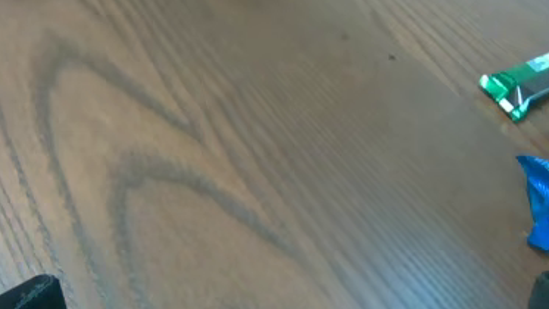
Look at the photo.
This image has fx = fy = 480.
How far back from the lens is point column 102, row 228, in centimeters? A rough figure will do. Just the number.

23

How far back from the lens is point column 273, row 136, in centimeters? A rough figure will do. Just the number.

28

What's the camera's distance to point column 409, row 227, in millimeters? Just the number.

258

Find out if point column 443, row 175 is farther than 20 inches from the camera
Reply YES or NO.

NO.

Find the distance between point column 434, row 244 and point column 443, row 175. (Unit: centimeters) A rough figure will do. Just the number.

5

